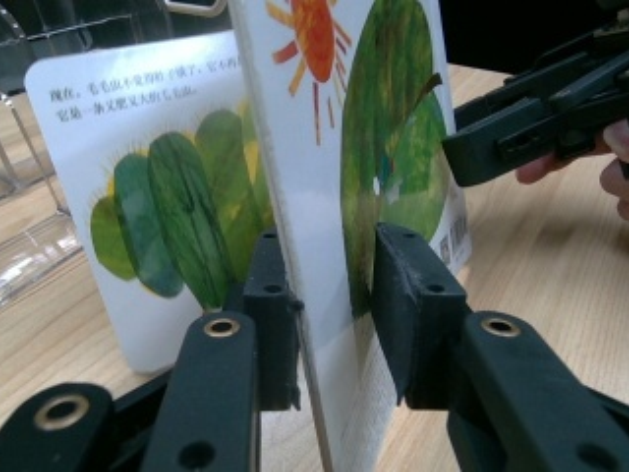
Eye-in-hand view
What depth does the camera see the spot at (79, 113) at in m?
0.147 metres.
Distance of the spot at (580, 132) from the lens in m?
0.176 metres.
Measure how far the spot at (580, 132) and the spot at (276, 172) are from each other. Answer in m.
0.157 metres.
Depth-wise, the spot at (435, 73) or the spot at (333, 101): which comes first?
The spot at (333, 101).
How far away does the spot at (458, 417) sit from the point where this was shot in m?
0.074 metres.
